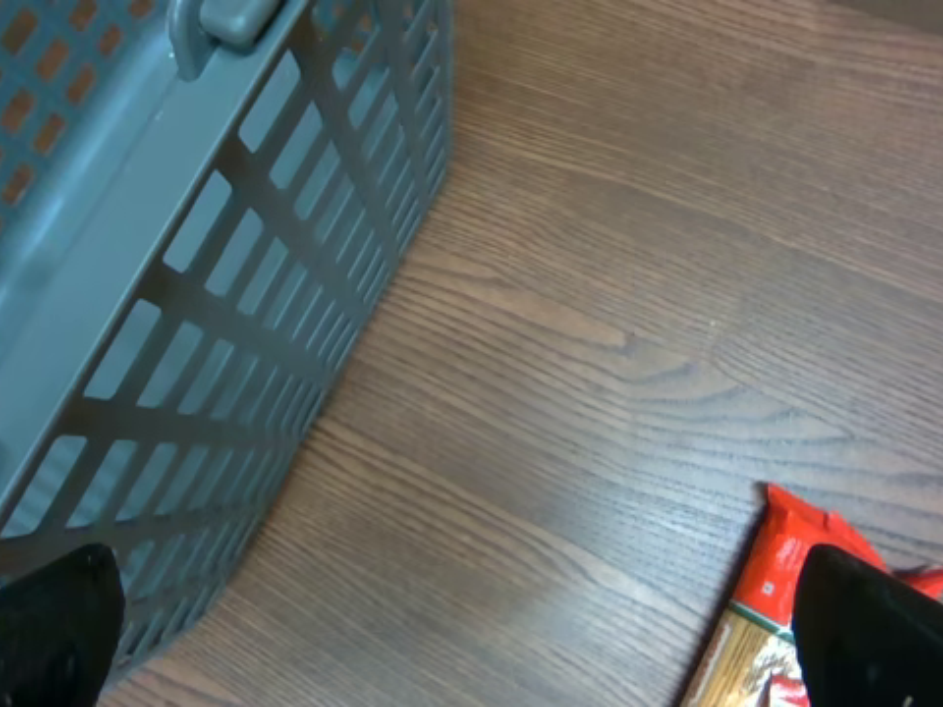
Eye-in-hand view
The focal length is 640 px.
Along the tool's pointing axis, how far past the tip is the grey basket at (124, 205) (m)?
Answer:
0.066 m
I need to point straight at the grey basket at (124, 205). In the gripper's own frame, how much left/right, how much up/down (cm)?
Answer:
left: 6.9 cm, up: 4.1 cm
